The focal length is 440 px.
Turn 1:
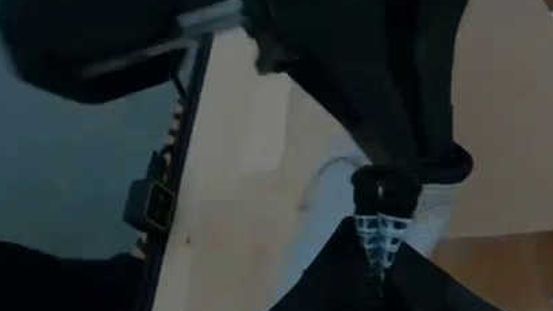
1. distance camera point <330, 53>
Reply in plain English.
The camera is separated from point <330, 53> by 12.9 centimetres.
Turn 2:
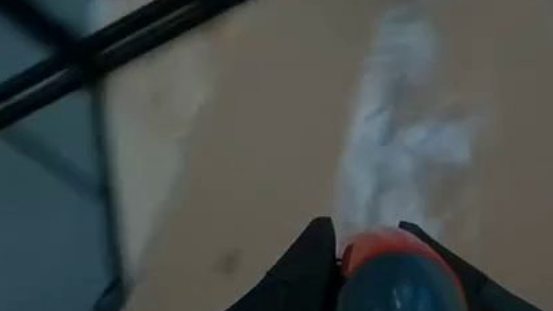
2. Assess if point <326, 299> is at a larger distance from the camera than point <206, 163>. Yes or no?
no
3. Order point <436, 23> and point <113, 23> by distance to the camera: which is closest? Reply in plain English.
Between point <113, 23> and point <436, 23>, the nearer to the camera turns out to be point <436, 23>.
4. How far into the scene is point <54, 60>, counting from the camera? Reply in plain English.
The distance from the camera to point <54, 60> is 71.6 centimetres.
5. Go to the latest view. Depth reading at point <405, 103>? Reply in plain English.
The camera is separated from point <405, 103> by 49.4 centimetres.
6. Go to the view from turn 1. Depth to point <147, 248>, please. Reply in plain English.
The estimated depth of point <147, 248> from the camera is 49.0 centimetres.
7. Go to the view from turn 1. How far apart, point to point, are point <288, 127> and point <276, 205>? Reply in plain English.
A string stretched from point <288, 127> to point <276, 205> would measure 10.0 centimetres.
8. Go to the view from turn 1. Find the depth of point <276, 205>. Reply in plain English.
The estimated depth of point <276, 205> from the camera is 48.1 centimetres.
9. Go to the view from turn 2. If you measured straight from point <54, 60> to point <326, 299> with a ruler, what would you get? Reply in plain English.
A string stretched from point <54, 60> to point <326, 299> would measure 75.0 centimetres.
